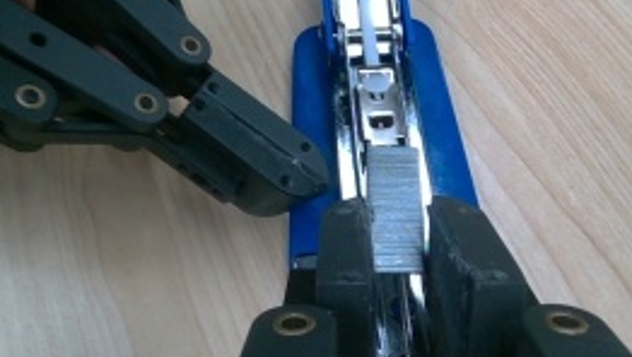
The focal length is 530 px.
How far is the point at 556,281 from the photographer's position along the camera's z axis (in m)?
0.148

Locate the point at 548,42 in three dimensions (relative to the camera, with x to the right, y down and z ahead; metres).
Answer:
(0.085, -0.049, 0.188)

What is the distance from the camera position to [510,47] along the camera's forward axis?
18.8 cm

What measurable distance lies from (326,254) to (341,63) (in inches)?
3.57

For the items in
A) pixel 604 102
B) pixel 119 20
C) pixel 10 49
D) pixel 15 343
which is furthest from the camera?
pixel 604 102

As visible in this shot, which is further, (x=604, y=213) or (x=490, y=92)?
(x=490, y=92)

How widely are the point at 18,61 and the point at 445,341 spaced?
0.102 meters

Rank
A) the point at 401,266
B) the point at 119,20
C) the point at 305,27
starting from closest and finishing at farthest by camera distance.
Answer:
the point at 401,266 → the point at 119,20 → the point at 305,27

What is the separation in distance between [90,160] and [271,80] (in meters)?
0.066

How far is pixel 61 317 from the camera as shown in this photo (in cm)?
15.6

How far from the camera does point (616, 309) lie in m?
0.142

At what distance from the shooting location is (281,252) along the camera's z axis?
159 millimetres

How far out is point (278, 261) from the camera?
15.8 centimetres

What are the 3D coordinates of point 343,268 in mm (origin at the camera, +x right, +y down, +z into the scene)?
(4, 13, 73)

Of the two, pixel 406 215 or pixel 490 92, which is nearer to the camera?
pixel 406 215

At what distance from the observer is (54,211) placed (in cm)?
17.2

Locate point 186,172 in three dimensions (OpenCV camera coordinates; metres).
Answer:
(-0.032, -0.001, 0.134)

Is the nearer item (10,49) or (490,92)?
(10,49)

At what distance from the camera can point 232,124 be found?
13.1 cm

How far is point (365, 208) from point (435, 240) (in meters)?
0.014

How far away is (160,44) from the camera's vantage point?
0.426 feet

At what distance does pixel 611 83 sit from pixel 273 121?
0.401ft

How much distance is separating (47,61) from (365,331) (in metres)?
0.089
